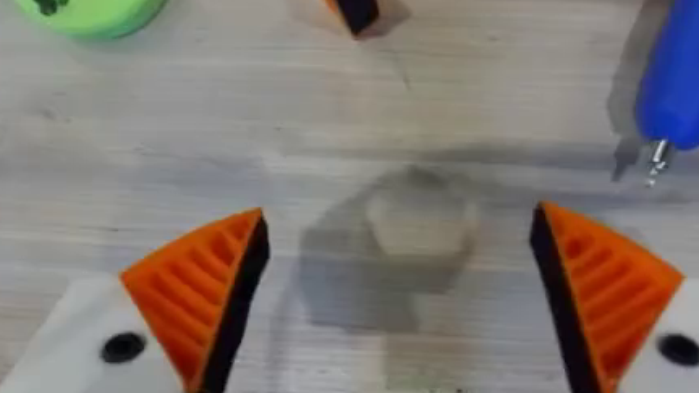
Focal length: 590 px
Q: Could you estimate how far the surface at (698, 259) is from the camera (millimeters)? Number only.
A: 307
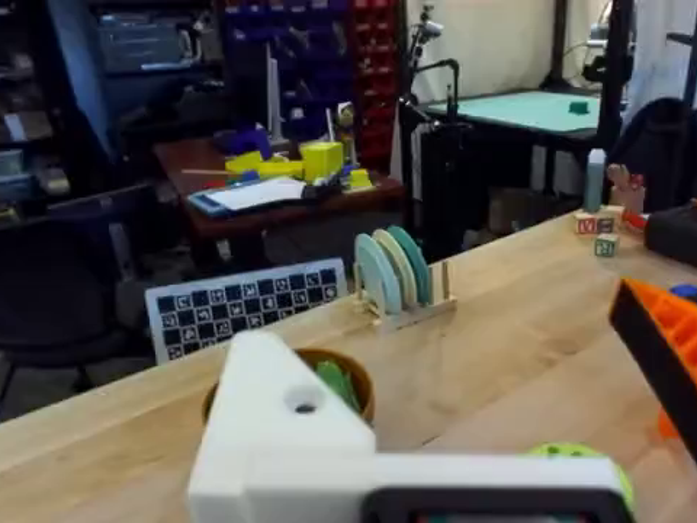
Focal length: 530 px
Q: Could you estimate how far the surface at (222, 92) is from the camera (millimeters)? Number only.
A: 3877
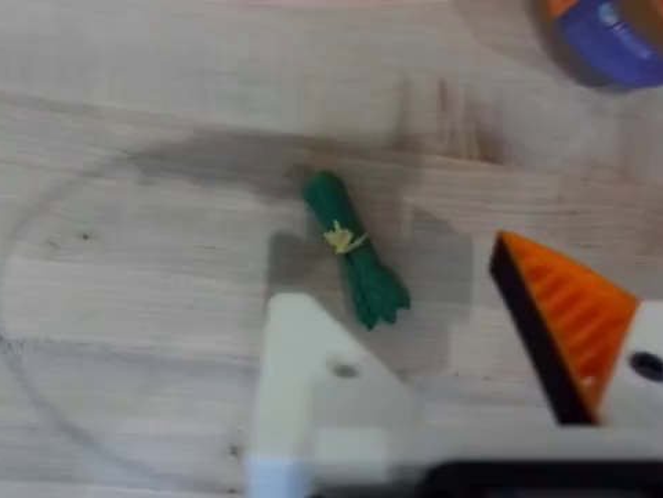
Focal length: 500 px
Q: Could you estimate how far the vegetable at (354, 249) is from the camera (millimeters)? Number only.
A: 309
